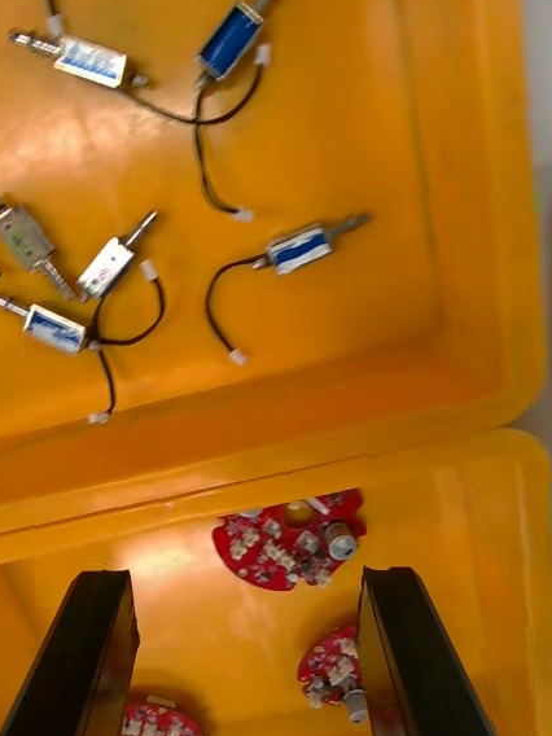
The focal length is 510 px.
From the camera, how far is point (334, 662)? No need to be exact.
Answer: 0.35 m
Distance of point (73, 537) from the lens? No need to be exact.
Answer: 0.24 m
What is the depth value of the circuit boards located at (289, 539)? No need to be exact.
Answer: 0.31 m
